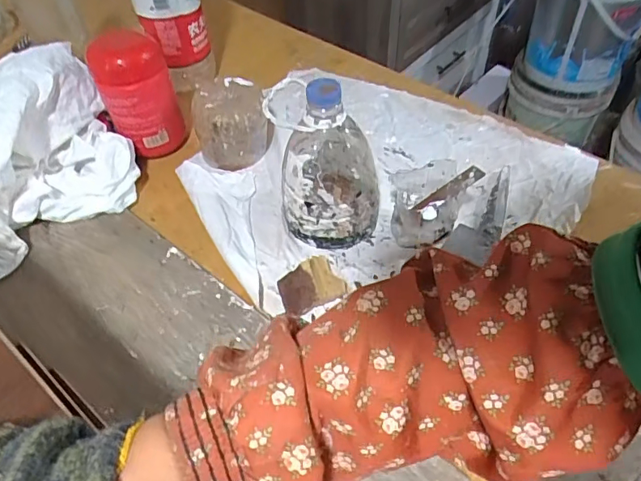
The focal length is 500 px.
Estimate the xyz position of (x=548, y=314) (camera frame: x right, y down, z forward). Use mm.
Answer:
(99, 32, 215)

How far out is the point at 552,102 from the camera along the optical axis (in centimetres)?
136.5

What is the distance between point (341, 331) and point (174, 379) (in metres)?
0.251

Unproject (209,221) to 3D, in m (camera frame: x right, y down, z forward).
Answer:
(-0.124, -0.021, 0.555)

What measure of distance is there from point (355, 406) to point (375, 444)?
0.024 m

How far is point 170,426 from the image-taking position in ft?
0.729

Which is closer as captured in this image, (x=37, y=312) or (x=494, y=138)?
(x=37, y=312)

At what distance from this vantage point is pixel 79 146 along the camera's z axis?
1.981 feet

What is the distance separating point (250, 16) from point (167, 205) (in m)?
0.506

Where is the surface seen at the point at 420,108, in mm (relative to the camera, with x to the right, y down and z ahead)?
(135, -179, 672)

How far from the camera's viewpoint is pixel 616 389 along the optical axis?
0.697 ft

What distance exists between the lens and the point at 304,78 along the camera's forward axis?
742 mm

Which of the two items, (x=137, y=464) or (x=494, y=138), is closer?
(x=137, y=464)

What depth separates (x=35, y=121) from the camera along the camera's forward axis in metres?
0.569

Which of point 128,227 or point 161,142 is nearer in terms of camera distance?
point 128,227

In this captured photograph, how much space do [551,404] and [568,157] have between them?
0.471 m

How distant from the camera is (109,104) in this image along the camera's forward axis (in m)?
0.604

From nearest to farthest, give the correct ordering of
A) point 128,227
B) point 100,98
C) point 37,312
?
point 37,312 < point 128,227 < point 100,98

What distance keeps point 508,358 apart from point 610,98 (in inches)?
55.67

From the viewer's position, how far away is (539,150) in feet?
1.997

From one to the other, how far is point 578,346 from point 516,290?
1.53 inches

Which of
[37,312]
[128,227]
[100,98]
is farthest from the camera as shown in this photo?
[100,98]

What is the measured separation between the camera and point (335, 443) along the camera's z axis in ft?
0.801
